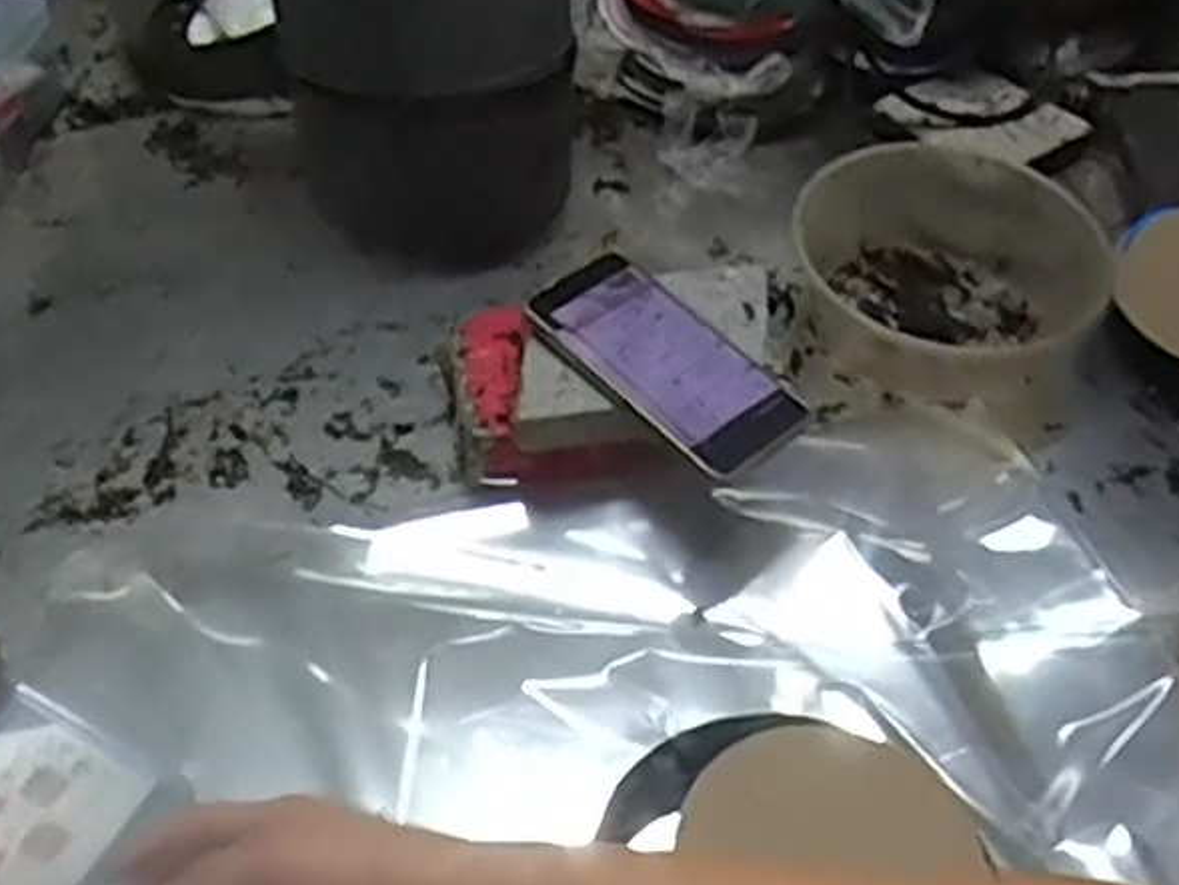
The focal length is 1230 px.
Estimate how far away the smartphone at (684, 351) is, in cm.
68.1
